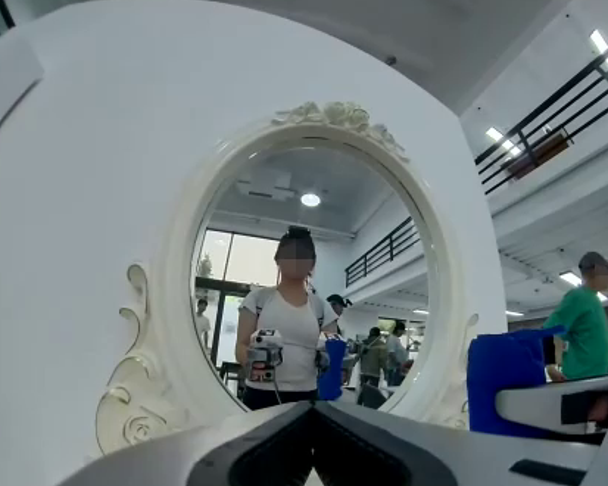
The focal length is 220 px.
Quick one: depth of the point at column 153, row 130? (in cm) 38.6 centimeters
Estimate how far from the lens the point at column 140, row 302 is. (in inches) 10.2 inches
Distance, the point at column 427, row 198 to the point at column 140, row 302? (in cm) 54.3 centimeters
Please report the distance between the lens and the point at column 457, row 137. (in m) 0.713 meters
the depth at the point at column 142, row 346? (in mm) 237 millimeters
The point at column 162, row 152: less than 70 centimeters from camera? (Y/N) Y
